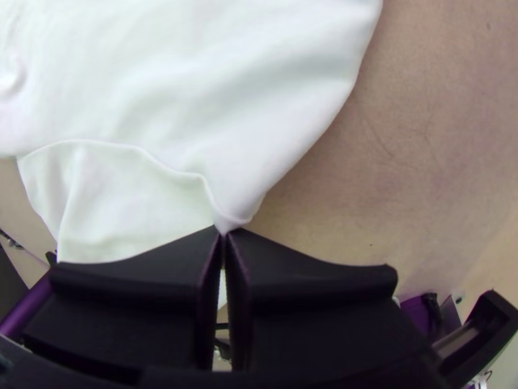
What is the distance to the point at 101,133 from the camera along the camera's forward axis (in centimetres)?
11.0

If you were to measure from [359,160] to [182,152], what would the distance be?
0.083m

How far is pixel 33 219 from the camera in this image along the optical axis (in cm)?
18.2

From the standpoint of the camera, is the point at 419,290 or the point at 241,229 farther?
the point at 419,290

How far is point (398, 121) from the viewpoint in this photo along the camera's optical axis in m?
0.098

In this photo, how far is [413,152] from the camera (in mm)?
104

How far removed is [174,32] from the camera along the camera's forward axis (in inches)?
3.35

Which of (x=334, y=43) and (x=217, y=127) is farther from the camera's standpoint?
(x=217, y=127)

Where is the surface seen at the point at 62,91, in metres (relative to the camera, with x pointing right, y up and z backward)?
(-0.114, 0.058, -0.101)

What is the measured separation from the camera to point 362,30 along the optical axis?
7.5 cm

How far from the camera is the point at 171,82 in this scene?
93 millimetres

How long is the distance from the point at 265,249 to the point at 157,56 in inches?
3.63

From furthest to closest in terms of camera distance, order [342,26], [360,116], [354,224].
1. [354,224]
2. [360,116]
3. [342,26]

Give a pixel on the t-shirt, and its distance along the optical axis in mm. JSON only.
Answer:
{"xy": [167, 93], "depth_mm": 95}

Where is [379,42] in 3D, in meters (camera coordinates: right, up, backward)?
(0.054, 0.062, -0.082)

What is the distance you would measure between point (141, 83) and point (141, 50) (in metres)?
0.017

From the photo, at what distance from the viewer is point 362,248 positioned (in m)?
0.134
